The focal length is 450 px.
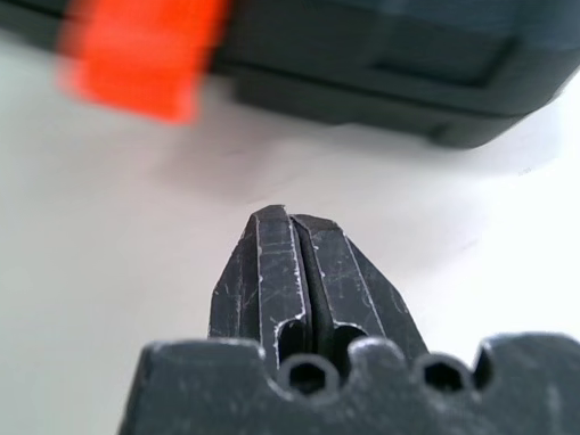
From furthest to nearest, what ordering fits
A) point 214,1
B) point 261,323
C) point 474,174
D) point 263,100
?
point 474,174, point 263,100, point 214,1, point 261,323

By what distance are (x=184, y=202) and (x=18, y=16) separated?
0.074 meters

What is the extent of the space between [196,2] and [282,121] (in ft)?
0.189

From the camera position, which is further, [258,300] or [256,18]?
[256,18]

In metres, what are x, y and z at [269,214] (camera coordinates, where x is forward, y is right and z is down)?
(0.086, -0.004, -0.001)

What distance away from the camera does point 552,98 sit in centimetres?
13.7

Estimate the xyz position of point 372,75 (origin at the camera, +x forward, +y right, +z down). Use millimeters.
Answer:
(125, 22, -39)

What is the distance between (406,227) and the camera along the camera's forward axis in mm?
155

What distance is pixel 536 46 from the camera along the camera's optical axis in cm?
11.8

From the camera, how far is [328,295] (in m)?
0.068

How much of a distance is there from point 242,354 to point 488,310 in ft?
0.398

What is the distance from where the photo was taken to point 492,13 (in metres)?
0.114

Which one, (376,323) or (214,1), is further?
(214,1)

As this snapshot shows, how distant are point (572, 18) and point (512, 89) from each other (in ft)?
0.068

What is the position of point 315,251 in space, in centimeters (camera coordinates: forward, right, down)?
(7.7, 0.4, 0.6)

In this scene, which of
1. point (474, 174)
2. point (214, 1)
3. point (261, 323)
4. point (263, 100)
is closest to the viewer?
point (261, 323)

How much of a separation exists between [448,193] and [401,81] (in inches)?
2.07

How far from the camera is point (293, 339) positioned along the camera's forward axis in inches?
2.56

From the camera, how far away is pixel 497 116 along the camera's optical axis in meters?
0.138

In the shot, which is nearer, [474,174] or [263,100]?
[263,100]

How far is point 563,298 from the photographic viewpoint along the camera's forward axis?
158mm

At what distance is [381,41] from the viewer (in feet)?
0.377
